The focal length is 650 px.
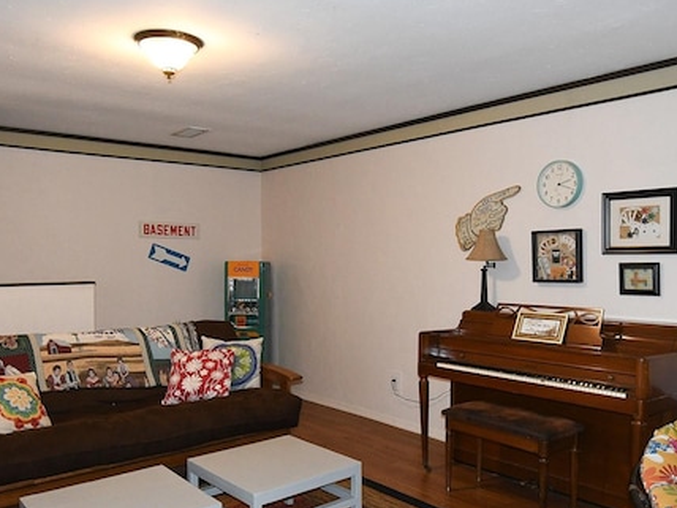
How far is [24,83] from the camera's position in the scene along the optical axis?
3.89 m

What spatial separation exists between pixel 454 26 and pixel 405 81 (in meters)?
0.89

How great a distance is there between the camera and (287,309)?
619 cm

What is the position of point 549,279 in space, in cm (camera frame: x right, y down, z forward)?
(129, 16, 388)

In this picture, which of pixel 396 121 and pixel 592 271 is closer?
pixel 592 271

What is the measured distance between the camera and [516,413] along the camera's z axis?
3.32m

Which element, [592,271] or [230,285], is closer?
[592,271]

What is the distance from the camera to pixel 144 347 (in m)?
4.00

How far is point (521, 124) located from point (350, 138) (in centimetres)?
168

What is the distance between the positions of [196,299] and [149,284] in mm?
484

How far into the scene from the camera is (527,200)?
159 inches

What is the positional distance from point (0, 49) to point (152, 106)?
1245 millimetres

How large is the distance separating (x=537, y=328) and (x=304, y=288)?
9.36 ft

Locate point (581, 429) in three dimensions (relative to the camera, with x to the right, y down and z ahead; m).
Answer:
(1.23, 0.89, 3.19)

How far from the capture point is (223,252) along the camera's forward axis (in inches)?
247

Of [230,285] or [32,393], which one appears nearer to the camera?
[32,393]

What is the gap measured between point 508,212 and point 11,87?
315 centimetres

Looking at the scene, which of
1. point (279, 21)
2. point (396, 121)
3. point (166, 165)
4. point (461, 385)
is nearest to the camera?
point (279, 21)

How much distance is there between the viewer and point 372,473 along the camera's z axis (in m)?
3.86

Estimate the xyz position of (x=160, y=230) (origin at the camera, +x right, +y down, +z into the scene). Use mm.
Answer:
(-1599, -209, 5887)

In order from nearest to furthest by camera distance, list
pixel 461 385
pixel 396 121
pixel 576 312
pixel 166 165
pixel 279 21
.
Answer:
pixel 279 21, pixel 576 312, pixel 461 385, pixel 396 121, pixel 166 165

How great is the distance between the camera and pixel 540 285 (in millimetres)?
3954

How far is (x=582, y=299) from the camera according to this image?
3748 mm
